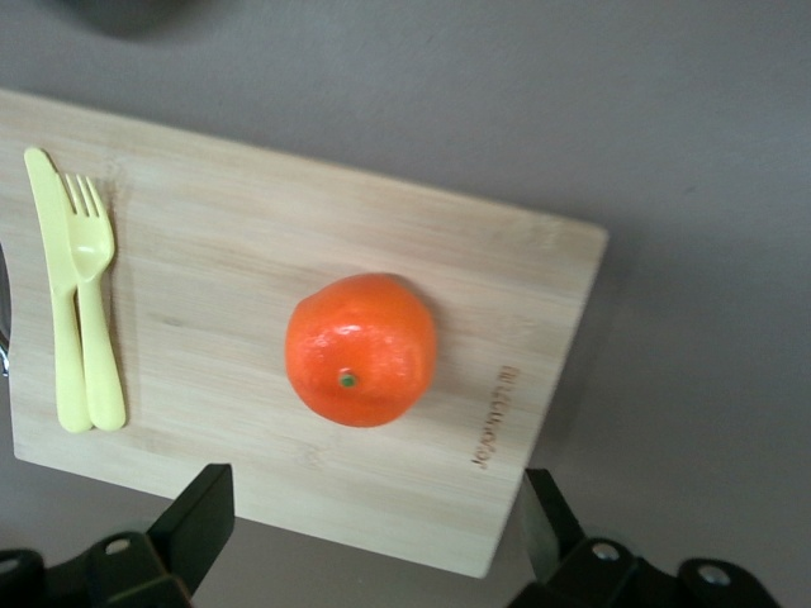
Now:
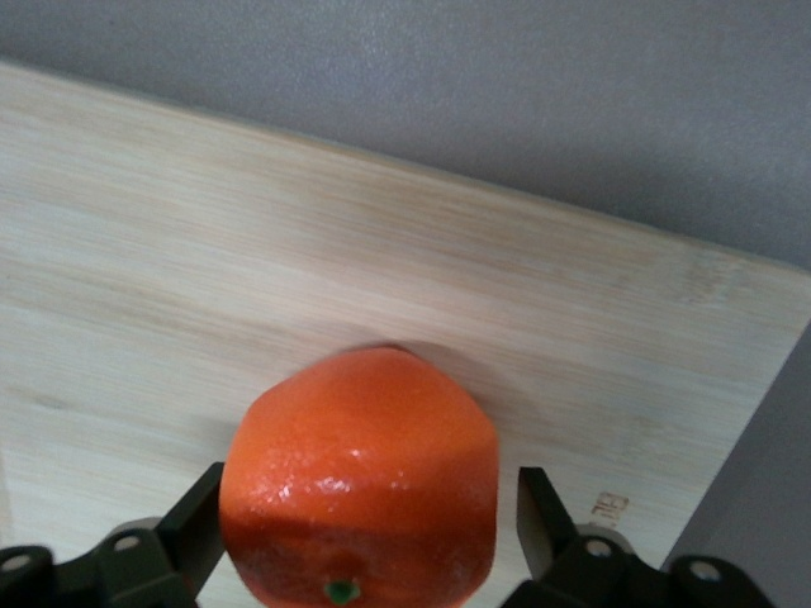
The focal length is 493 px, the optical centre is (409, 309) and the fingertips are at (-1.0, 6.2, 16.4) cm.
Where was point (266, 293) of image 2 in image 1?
[304, 248]
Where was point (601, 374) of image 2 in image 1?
[492, 289]
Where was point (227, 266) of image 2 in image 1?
[282, 233]
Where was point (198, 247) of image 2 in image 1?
[266, 223]
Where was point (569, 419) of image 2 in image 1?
[478, 319]
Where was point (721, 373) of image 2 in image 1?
[559, 286]
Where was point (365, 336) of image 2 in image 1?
[359, 271]
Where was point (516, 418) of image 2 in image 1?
[447, 319]
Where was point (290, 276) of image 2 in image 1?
[317, 238]
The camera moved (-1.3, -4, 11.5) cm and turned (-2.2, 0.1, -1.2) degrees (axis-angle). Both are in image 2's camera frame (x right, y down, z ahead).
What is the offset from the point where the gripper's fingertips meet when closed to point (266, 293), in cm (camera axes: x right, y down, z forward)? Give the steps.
In image 1: (304, 248)
Lens distortion: small
Corrected for the turn = (304, 248) rotated by (2.2, -0.1, 1.2) degrees = (304, 226)
Disparity in y = 226 - 293 = -67 px
Pixels from centre = 226 - 309 = -83 px
Depth = (focal length * move down - pixels from centre * move ahead) / disparity = (493 * (-4) - (-83) * 11.5) / (-67) = (-1972 - (-954.5)) / (-67) = -1017.5 / (-67) = 15.2 cm
Right of the camera = (x - centre x) * depth / focal length = (266 - 409) * 15.2 / 493 = -4.4 cm
Down from the camera = (y - centre y) * depth / focal length = (293 - 309) * 15.2 / 493 = -0.5 cm
From the fingertips = (right, down, depth) - fingertips = (-4.4, -0.5, 15.2) - (-1.0, 6.2, 16.4) = (-3.4, -6.7, -1.2) cm
Between the fingers? no
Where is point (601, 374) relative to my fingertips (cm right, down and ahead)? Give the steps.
In image 1: (492, 289)
Lens distortion: small
Corrected for the turn = (492, 289) rotated by (2.2, -0.1, 1.2) degrees = (492, 272)
Disparity in x = 492 - 601 = -109 px
Pixels from centre = 492 - 409 = 83 px
Depth = (focal length * move right - pixels from centre * move ahead) / disparity = (493 * (-1.3) - 83 * 11.5) / (-109) = (-640.9 - 954.5) / (-109) = -1595.4 / (-109) = 14.6 cm
Right of the camera = (x - centre x) * depth / focal length = (601 - 409) * 14.6 / 493 = 5.7 cm
Down from the camera = (y - centre y) * depth / focal length = (374 - 309) * 14.6 / 493 = 1.9 cm
From the fingertips = (right, down, depth) - fingertips = (5.7, 1.9, 14.6) - (-1.0, 6.2, 16.4) = (6.7, -4.3, -1.8) cm
Between the fingers? no
